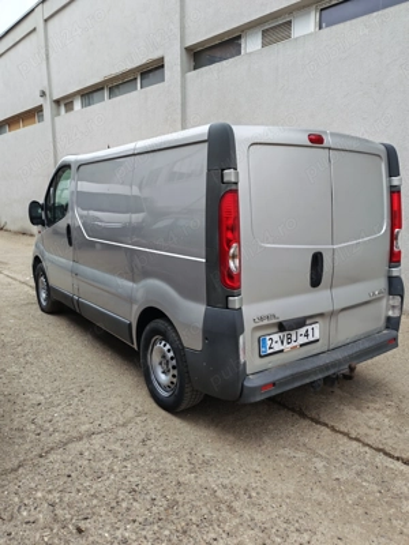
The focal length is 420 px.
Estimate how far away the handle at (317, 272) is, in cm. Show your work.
Endpoints: (318, 251), (315, 288)
Physical size ~ 24.0 cm
Size in pixels = sqrt((318 - 315)**2 + (288 - 251)**2) = 37 px
Distance from the camera = focal length * physical size / size in pixels = 420 * 24.0 / 37 = 272.4 cm
